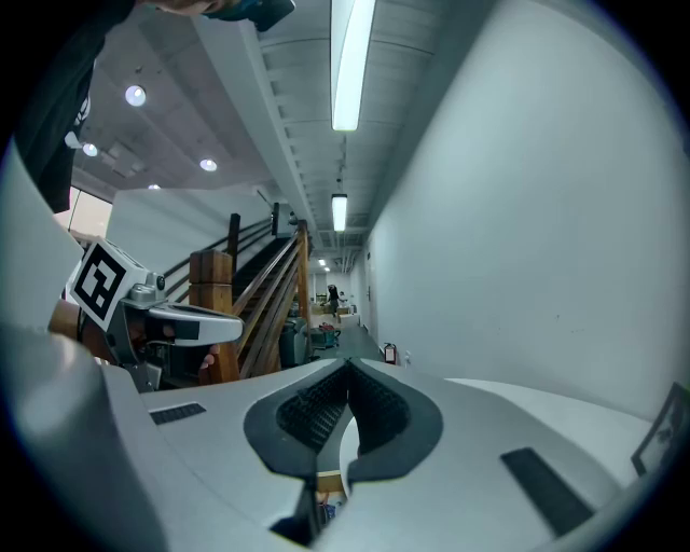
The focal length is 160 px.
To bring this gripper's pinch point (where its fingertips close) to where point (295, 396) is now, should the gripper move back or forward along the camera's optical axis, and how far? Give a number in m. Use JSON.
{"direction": "back", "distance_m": 0.050}

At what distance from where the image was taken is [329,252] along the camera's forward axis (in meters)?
4.371

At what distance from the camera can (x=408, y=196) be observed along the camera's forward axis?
1362 millimetres

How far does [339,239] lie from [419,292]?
118.77 inches

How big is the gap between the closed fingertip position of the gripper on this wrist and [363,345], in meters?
3.323

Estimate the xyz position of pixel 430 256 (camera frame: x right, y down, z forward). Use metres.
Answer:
(0.567, -0.154, 1.074)

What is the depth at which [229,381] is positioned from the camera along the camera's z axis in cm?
62.6

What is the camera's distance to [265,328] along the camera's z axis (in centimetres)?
126.5

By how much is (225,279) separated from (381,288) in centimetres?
219.1

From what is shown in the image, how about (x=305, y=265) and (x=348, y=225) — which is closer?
(x=305, y=265)

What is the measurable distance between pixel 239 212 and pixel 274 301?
8.338ft

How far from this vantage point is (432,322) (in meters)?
1.065

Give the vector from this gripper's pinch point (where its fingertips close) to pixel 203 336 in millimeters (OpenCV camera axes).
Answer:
(-142, 7, 21)

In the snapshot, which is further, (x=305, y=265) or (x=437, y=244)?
(x=305, y=265)

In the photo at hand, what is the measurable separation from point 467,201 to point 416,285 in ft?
2.599

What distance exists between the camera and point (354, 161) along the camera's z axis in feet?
5.602

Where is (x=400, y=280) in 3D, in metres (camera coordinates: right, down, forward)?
(0.544, 0.031, 1.711)

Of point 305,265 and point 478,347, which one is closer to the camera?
point 478,347

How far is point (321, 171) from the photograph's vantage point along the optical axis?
1.884m

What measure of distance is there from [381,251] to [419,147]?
5.267ft

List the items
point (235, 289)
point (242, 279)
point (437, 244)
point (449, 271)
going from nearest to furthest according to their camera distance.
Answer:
1. point (449, 271)
2. point (437, 244)
3. point (235, 289)
4. point (242, 279)

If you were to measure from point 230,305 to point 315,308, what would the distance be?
12.740 feet

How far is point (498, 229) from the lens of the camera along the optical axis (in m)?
0.508

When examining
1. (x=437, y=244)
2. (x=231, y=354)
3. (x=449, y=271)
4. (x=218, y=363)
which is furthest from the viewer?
(x=437, y=244)

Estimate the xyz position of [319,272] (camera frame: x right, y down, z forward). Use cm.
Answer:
(-87.6, -16.6, 468.6)

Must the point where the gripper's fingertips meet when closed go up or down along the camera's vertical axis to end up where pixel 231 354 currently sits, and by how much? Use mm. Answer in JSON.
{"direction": "down", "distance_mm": 341}

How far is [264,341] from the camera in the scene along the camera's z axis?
1462 mm
